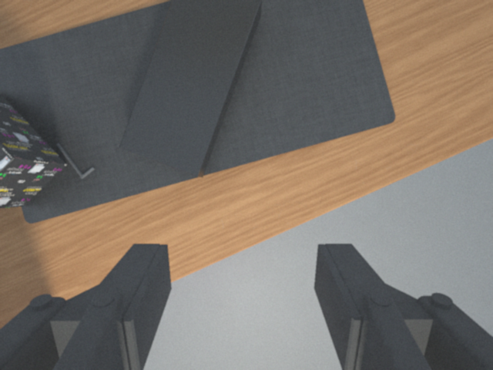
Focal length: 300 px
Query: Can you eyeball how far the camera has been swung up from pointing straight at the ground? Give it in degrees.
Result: 1°
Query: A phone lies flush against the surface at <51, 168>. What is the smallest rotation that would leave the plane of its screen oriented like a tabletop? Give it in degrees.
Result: 90°
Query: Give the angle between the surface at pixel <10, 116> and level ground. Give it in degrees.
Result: 90°
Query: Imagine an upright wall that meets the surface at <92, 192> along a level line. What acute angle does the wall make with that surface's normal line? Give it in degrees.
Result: 0°
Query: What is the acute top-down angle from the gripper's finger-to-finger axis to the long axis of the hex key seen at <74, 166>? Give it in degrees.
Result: 52°
